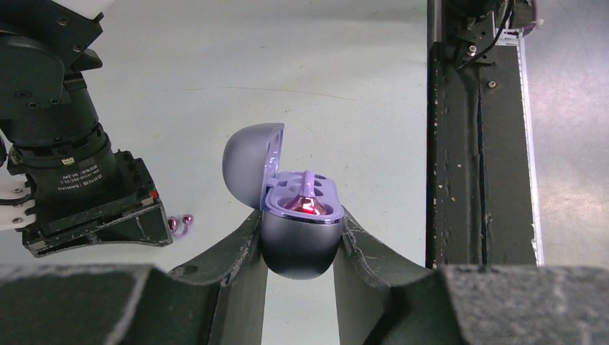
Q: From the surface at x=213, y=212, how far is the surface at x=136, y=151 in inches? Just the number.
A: 5.0
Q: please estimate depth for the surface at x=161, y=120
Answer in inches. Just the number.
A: 15.7
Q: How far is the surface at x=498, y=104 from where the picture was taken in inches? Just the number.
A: 16.2
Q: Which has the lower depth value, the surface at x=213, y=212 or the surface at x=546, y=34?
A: surface at x=213, y=212
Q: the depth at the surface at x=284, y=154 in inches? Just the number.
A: 15.3
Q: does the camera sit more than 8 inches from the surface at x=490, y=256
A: Yep.
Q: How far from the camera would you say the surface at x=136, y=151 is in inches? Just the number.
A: 15.1
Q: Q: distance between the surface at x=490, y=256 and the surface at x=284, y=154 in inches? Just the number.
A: 10.6
